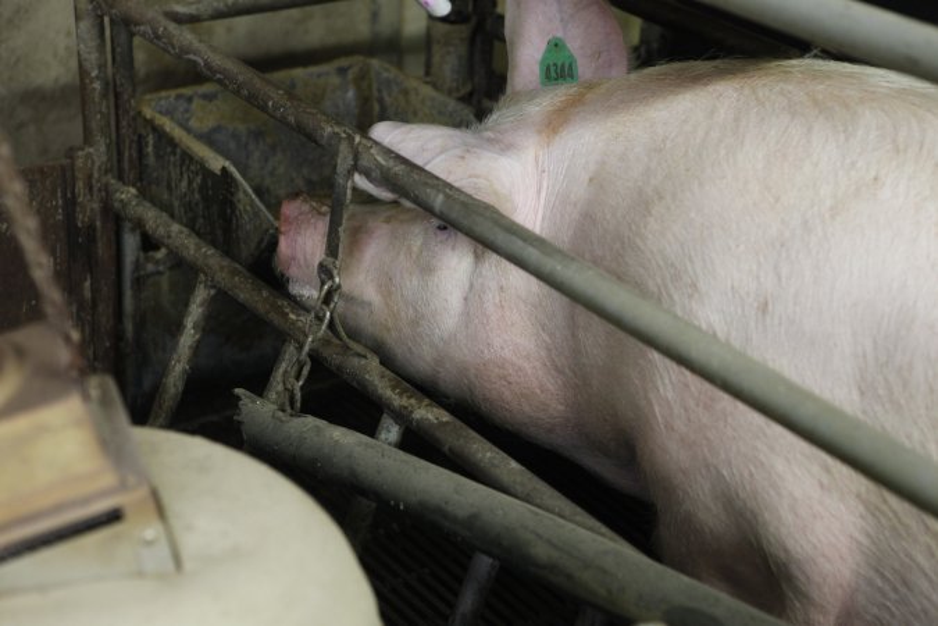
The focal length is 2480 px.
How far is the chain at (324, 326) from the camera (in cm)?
228.9
